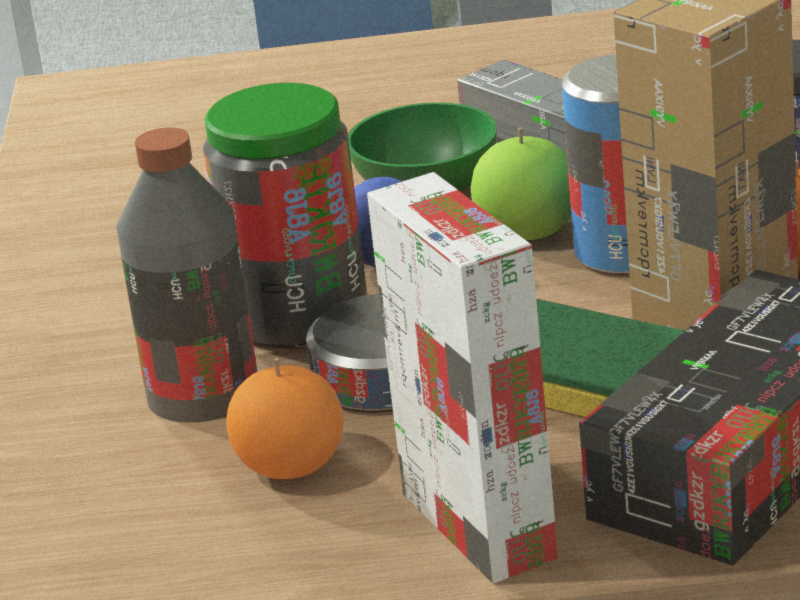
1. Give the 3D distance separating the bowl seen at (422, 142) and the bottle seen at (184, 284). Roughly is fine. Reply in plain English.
Taking depth into account, the bowl seen at (422, 142) and the bottle seen at (184, 284) are 1ft apart.
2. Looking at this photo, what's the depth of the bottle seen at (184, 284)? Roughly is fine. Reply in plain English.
The camera sees the bottle seen at (184, 284) at a depth of 4ft.
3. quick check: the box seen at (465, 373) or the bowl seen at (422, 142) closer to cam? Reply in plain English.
Of the box seen at (465, 373) and the bowl seen at (422, 142), the one in front from the camera's view is the box.
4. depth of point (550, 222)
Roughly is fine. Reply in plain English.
From the viewpoint of this photo, point (550, 222) is 5ft away.
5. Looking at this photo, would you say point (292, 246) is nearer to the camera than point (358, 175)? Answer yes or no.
Yes
